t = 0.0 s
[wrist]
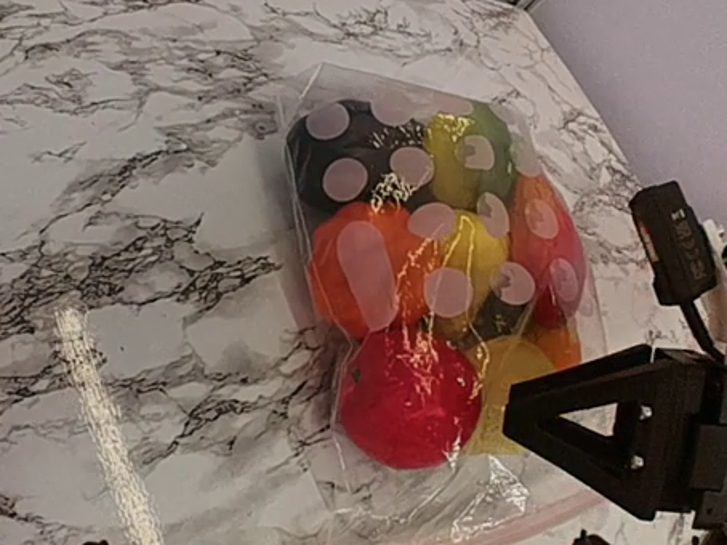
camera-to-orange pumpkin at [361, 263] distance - 28.2 centimeters
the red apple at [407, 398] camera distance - 26.0 centimeters
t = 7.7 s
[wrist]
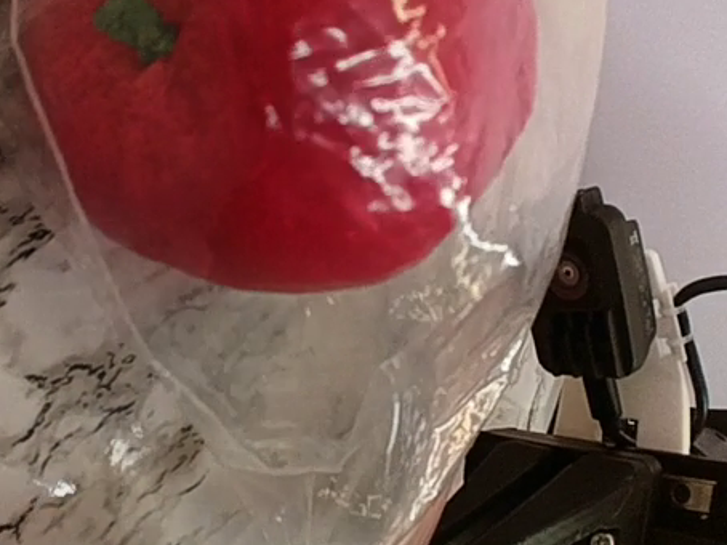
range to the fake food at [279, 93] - 5.3 centimeters
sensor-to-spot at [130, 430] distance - 9.4 centimeters
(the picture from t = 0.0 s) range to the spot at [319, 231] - 30.0 centimeters
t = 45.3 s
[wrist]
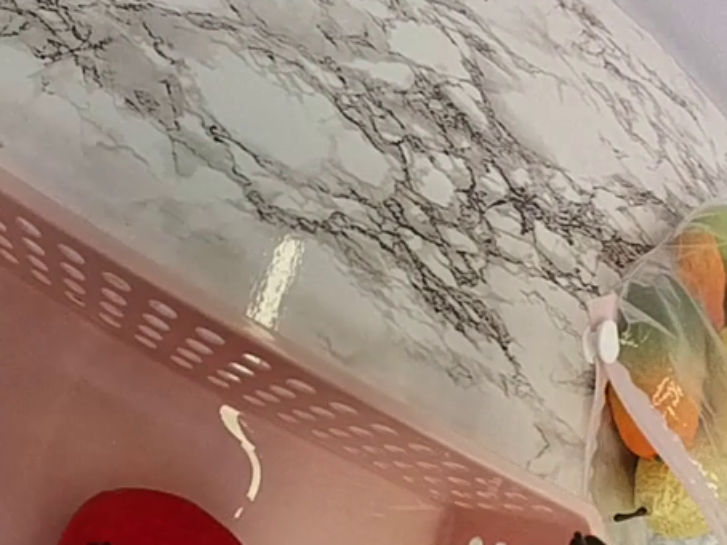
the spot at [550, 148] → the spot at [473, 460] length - 25.0 centimeters
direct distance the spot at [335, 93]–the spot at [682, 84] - 44.1 centimeters
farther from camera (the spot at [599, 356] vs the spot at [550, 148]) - the spot at [550, 148]
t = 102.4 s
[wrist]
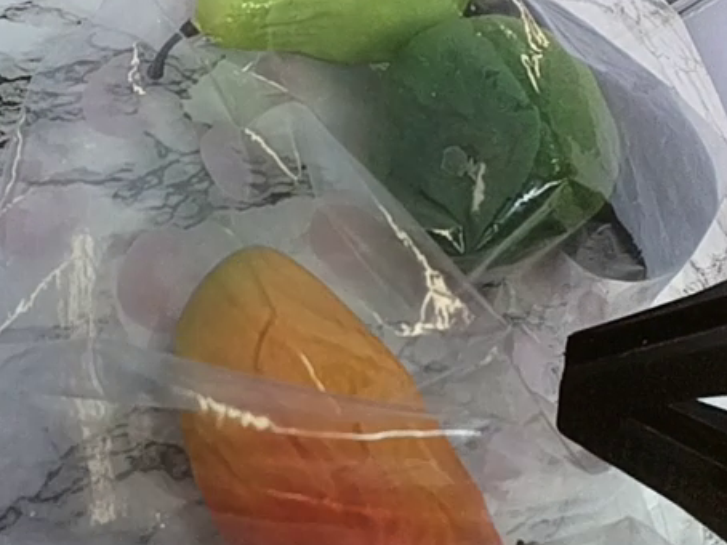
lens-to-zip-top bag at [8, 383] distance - 10.0 centimeters
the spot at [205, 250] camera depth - 13.6 centimeters
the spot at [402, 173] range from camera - 15.7 centimeters
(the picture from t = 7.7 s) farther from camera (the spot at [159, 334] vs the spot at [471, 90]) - the spot at [159, 334]
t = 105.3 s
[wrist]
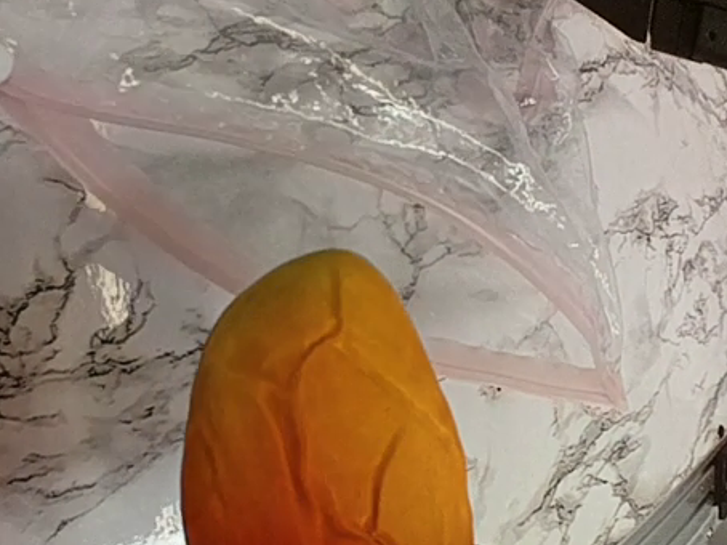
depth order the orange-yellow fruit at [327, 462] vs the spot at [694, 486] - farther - the spot at [694, 486]
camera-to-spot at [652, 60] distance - 38.8 centimeters
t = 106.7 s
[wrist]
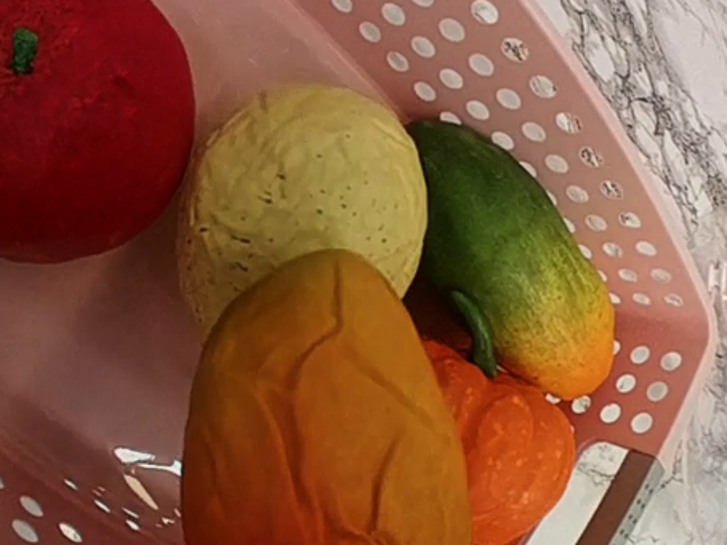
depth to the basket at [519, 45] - 15.0 centimeters
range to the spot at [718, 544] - 39.1 centimeters
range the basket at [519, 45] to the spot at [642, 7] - 23.5 centimeters
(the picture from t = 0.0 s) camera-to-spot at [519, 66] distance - 62.7 centimeters
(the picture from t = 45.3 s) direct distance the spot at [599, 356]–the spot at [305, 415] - 10.8 centimeters
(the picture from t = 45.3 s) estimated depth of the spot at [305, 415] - 18.1 centimeters
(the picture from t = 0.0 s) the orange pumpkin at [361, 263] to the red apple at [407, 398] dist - 7.3 centimeters
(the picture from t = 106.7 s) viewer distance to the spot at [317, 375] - 8.0 centimeters
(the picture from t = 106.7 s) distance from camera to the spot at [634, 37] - 29.5 centimeters
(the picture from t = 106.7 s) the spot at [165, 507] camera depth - 17.2 centimeters
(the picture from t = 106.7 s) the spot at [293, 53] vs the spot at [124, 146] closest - the spot at [124, 146]
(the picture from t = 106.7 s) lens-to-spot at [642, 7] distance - 30.2 centimeters
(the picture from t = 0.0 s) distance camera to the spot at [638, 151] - 69.6 centimeters
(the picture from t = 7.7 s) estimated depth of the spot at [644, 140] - 52.2 centimeters
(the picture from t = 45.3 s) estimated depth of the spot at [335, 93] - 27.4 centimeters
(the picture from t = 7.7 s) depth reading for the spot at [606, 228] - 13.5 centimeters
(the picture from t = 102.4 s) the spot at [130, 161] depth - 13.2 centimeters
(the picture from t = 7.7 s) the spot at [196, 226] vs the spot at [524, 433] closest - the spot at [196, 226]
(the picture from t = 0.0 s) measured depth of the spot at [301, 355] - 31.3 centimeters
